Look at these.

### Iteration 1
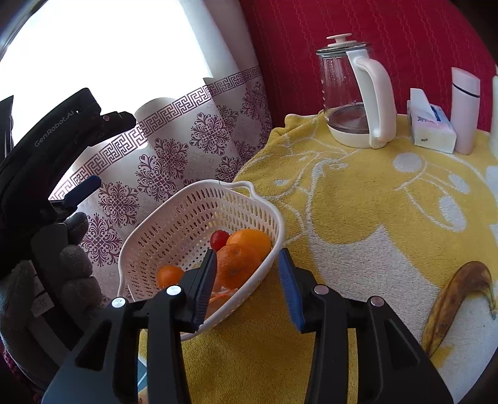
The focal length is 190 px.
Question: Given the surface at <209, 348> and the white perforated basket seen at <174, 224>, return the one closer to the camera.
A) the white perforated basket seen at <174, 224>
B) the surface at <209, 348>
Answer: B

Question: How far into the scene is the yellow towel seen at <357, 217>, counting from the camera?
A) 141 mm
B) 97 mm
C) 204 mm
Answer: C

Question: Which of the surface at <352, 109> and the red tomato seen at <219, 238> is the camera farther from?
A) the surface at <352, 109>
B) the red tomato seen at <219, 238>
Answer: A


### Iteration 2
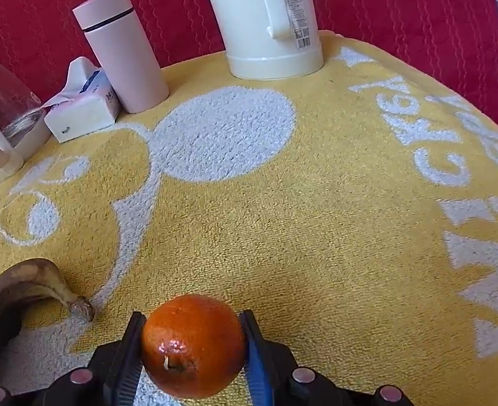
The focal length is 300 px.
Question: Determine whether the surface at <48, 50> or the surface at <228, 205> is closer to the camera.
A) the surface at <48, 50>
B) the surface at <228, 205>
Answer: B

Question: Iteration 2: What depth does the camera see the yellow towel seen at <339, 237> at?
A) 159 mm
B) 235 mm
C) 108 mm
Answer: A

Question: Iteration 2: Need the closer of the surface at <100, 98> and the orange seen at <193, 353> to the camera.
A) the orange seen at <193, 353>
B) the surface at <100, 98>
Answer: A


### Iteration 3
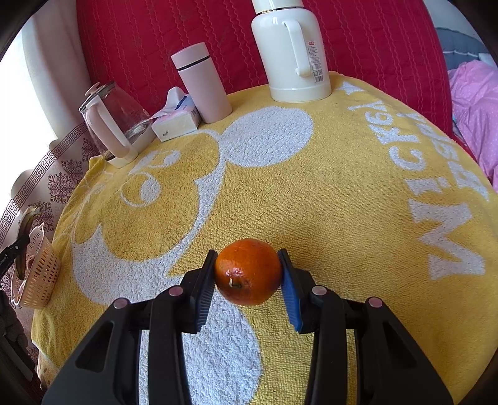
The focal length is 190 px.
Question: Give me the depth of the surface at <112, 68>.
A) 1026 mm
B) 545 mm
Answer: B

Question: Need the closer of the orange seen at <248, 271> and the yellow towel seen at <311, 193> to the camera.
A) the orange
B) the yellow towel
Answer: A

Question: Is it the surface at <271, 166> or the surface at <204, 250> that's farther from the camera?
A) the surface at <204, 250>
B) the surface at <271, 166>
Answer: B

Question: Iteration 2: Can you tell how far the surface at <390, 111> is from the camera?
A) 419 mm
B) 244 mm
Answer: B


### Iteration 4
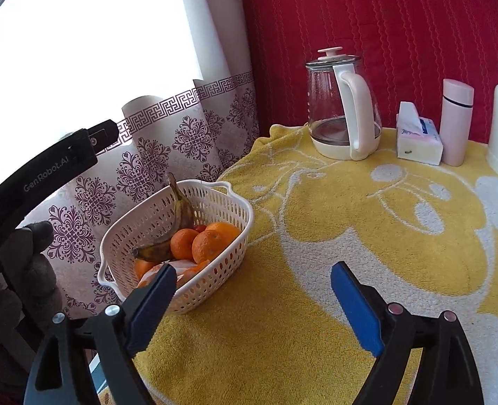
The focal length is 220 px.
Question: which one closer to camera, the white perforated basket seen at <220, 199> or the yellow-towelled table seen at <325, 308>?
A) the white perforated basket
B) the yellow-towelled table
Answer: B

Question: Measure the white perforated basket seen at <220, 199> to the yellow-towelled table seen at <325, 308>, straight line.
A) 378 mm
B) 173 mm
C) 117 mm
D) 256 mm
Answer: B

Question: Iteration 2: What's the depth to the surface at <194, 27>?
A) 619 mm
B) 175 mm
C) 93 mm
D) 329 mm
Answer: A

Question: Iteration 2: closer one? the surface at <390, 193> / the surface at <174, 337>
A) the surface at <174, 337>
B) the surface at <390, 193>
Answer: A

